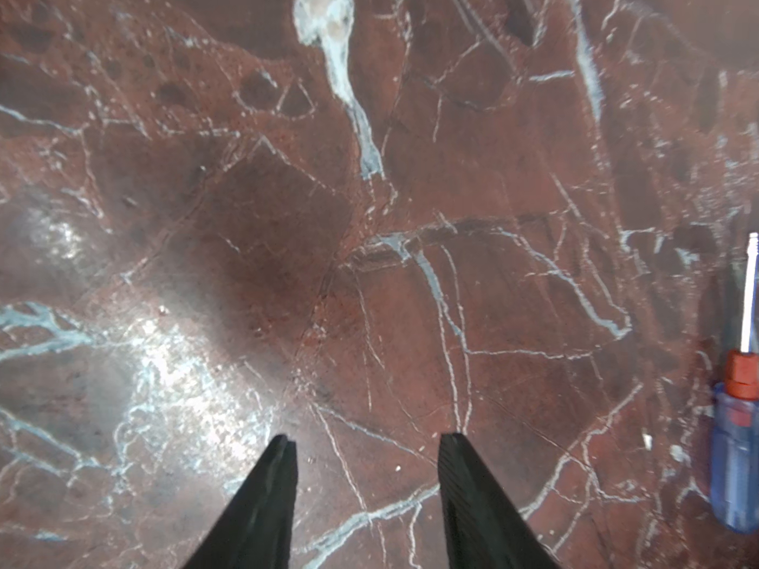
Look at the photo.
Prompt: What left-right shift would put the TCP in line with the screwdriver at x=738, y=443, in millimetres?
Response: right 198 mm

Prompt: How far in the gripper's pointing direction does the screwdriver at x=738, y=443 lie beyond the fingertips, in millimetres?
Response: 65 mm

